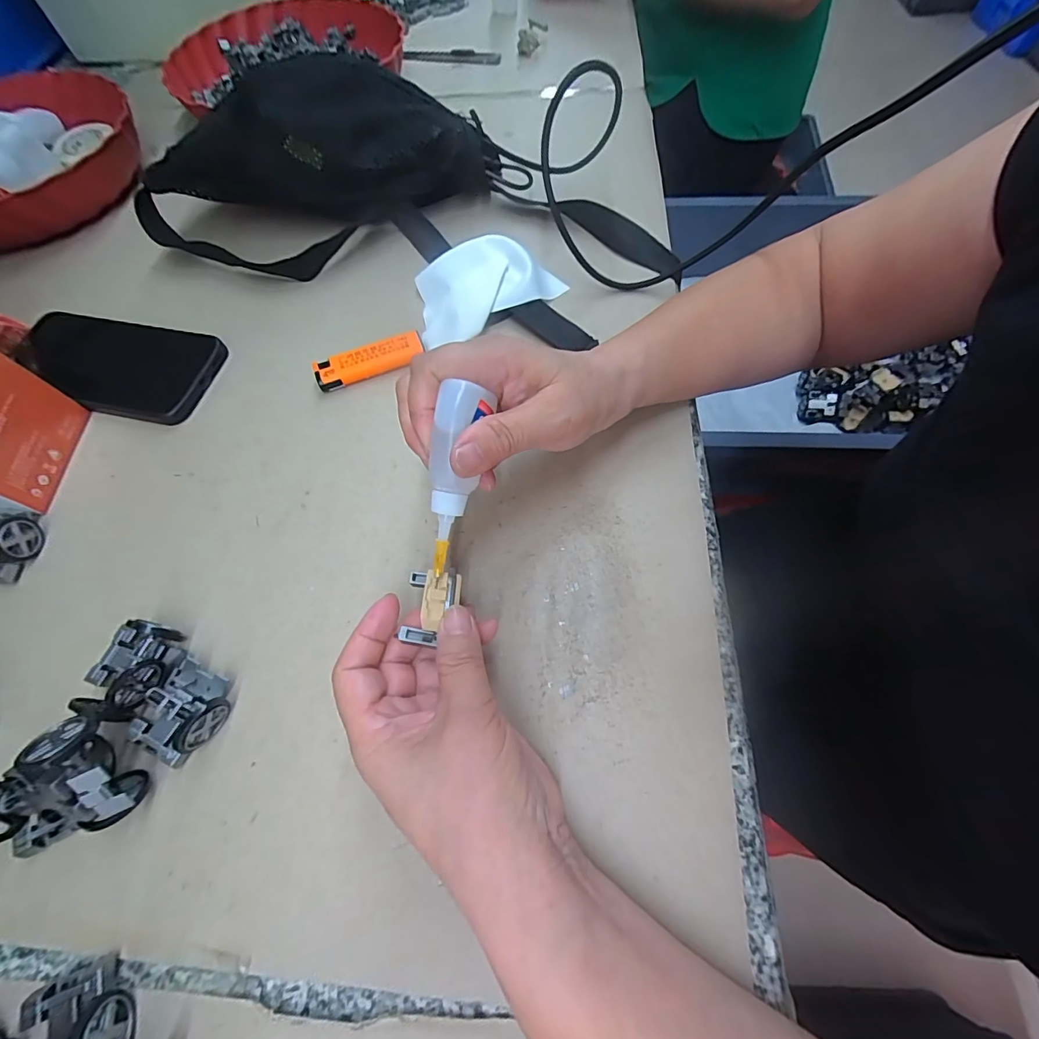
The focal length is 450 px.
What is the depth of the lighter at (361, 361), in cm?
33.1
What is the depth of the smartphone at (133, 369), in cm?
34.5
